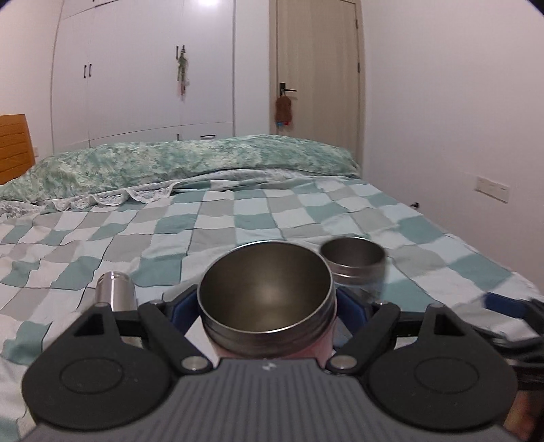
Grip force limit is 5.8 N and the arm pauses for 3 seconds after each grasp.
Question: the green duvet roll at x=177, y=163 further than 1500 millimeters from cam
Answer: No

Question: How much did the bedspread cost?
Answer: I can't tell its price from the photo.

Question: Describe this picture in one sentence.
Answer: A black gripper is in front of a pink container with a dark, shiny round top, with metallic cylinders nearby on a checked bedspread and tall cupboard doors behind the bed.

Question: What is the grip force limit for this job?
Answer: 5.8 N

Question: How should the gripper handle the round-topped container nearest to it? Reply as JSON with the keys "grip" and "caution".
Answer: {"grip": "close gently around the sides", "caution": "keep it upright in case there is something inside, and avoid knocking nearby items"}

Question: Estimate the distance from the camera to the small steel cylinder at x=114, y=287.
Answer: Roughly 281 millimeters

